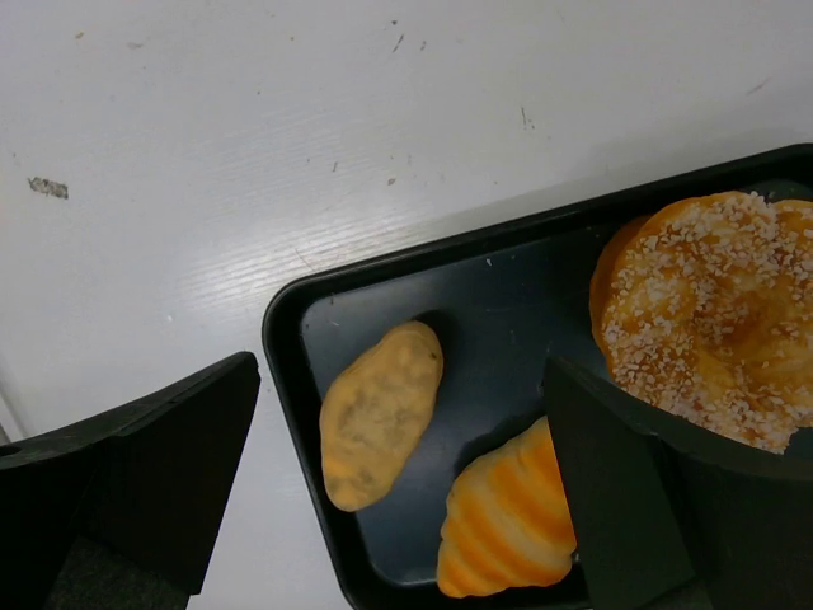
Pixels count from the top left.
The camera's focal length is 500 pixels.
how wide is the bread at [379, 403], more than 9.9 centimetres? no
